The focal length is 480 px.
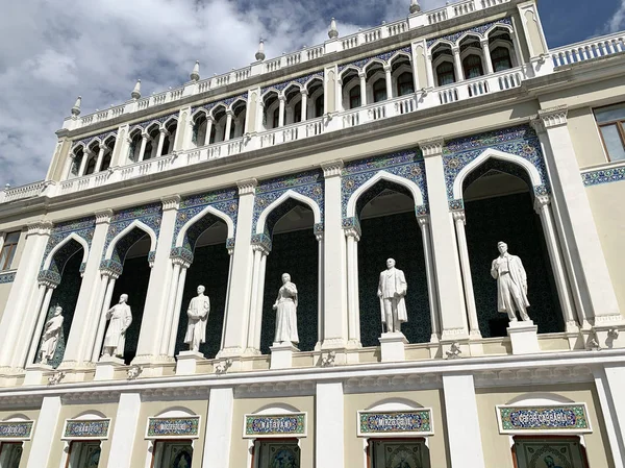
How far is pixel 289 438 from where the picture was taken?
1017cm

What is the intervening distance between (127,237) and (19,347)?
4489 millimetres

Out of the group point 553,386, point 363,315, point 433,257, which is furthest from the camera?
point 363,315

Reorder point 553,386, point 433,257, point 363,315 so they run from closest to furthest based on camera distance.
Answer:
1. point 553,386
2. point 433,257
3. point 363,315

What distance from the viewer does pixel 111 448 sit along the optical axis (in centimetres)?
1147

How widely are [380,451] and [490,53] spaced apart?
412 inches

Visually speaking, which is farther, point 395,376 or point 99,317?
point 99,317

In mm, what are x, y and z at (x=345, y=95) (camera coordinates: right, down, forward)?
(997, -4208, 14688)

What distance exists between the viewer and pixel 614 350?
8.39 m

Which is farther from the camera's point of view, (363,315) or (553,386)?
(363,315)

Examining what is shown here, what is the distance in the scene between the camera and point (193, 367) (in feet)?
38.8

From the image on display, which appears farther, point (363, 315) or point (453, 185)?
point (363, 315)

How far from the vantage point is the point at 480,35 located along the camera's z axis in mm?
13055

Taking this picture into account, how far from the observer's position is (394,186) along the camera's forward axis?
12133 millimetres

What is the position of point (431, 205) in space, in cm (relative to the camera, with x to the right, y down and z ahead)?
(275, -65, 1115)

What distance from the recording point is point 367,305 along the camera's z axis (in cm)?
1352

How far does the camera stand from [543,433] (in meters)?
8.48

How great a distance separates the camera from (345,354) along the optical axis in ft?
34.2

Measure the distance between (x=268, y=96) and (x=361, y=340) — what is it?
8035 mm

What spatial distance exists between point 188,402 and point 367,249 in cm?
653

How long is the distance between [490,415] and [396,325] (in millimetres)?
2511

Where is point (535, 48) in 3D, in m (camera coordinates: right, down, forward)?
(5.50, -4.56, 11.91)

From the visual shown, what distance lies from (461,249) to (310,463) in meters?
5.47
